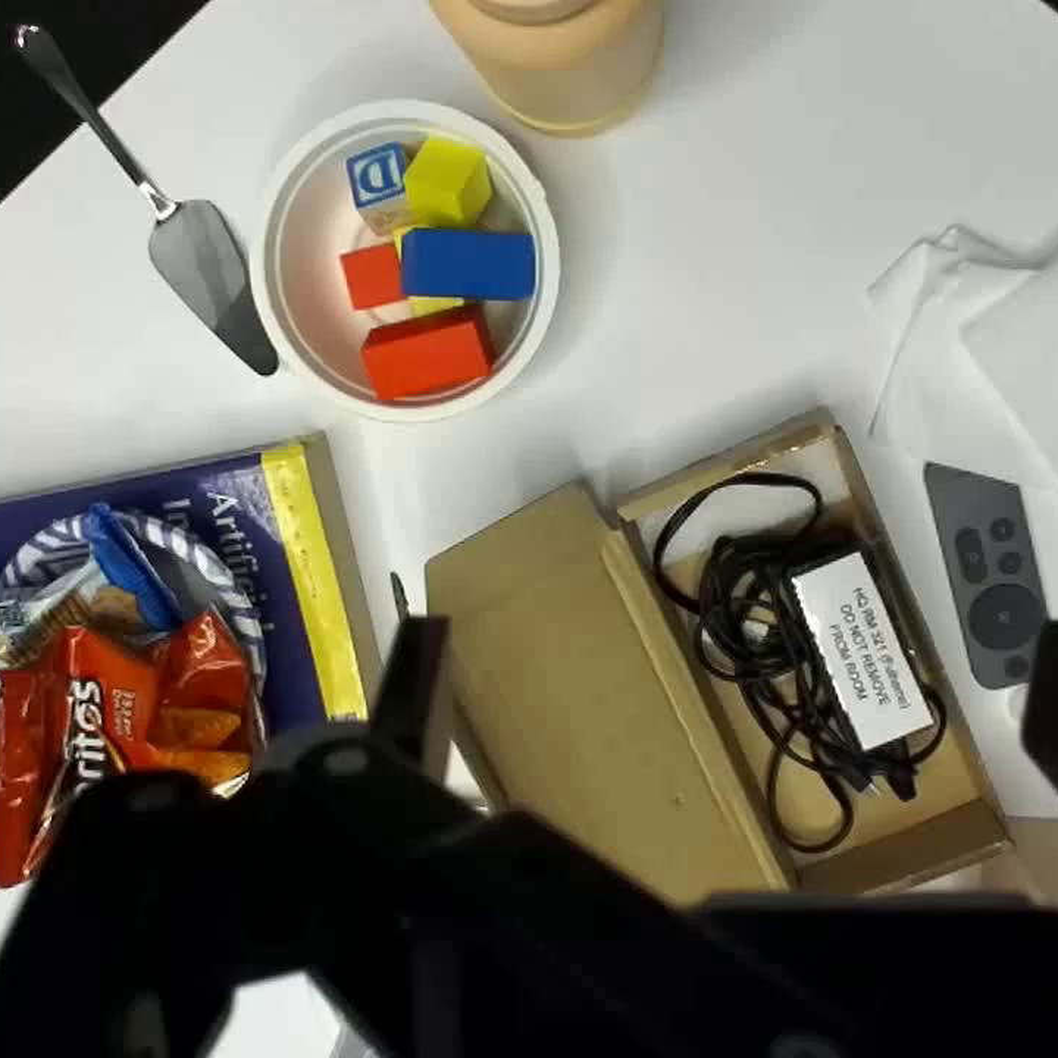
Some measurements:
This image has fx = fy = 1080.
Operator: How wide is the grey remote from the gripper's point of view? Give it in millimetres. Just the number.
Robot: 47
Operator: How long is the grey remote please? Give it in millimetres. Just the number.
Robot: 124
